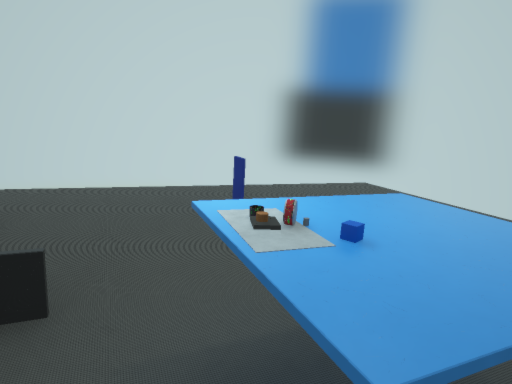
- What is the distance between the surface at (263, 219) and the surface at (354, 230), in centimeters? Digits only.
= 28
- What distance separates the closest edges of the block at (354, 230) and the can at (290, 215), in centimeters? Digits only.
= 15
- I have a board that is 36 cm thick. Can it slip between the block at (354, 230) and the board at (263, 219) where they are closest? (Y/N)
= N.
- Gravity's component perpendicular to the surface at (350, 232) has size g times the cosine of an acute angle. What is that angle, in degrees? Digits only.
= 90
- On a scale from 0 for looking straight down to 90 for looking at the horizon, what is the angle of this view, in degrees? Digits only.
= 79
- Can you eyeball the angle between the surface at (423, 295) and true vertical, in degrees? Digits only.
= 90
